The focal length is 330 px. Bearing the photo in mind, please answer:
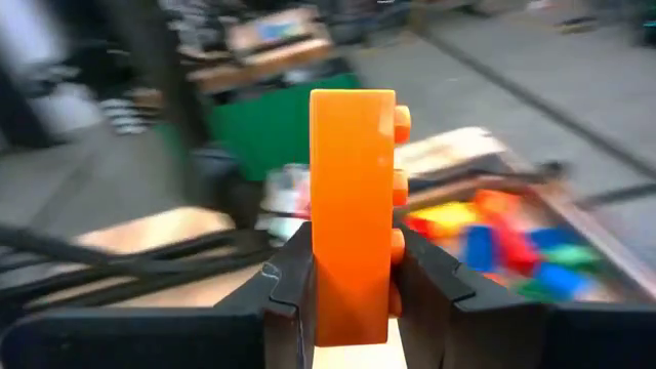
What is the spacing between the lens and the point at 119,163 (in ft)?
10.015

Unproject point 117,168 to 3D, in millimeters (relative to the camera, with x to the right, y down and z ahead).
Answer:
(-1876, -123, 2979)

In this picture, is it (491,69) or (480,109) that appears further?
(491,69)

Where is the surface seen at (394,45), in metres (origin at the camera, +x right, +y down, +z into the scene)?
(0.807, -1.615, 3.926)

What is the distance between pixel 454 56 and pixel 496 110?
1185 millimetres

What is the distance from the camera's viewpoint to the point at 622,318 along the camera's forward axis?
0.035 metres

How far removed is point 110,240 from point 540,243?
674 mm

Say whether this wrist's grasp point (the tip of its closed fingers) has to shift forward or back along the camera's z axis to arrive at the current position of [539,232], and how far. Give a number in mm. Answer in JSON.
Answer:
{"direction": "forward", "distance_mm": 257}

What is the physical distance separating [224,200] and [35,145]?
15.237 ft

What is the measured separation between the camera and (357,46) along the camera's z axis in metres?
4.194

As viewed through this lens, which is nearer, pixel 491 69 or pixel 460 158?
pixel 460 158

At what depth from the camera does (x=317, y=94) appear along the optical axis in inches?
2.90

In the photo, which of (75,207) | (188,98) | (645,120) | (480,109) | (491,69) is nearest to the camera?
(188,98)

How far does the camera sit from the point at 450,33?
12.428ft

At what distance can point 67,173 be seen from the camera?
317.2 cm

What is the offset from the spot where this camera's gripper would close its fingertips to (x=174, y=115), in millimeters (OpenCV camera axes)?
(-170, -89, 242)

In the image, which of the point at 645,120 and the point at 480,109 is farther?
the point at 480,109

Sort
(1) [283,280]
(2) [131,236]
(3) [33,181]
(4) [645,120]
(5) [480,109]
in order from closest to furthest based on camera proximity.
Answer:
1. (1) [283,280]
2. (2) [131,236]
3. (4) [645,120]
4. (5) [480,109]
5. (3) [33,181]

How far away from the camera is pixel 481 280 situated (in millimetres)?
68

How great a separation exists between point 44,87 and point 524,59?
126.52 inches

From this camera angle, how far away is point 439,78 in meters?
2.885

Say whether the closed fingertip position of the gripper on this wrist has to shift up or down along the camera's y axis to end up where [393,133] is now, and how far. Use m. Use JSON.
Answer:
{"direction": "up", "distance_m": 0.030}

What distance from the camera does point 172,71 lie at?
332 mm

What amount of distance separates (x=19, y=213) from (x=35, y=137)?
56.71 inches

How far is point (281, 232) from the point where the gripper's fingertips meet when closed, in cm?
36.9

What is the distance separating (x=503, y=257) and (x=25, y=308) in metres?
0.648

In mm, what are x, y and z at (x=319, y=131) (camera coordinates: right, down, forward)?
(-1, -11, 75)
